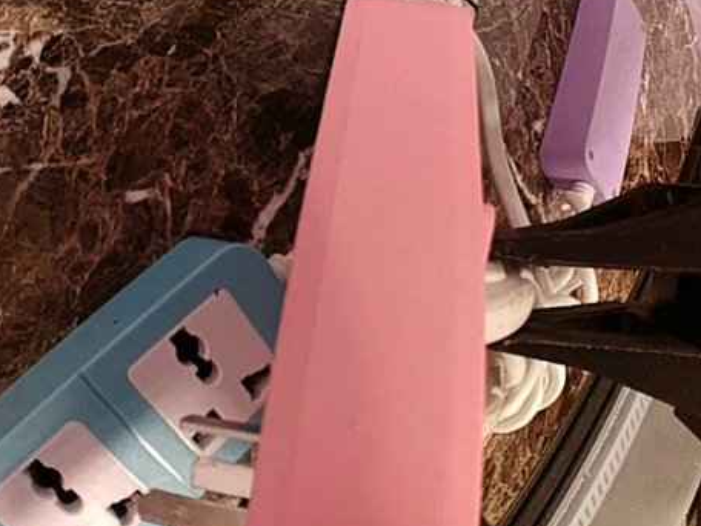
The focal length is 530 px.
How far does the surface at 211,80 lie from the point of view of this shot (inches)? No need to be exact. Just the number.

6

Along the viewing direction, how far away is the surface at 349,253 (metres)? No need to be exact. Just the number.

0.08

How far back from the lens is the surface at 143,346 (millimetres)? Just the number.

115

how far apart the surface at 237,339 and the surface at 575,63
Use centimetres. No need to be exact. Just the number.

26

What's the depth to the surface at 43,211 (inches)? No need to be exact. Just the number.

5

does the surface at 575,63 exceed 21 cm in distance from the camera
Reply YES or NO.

YES

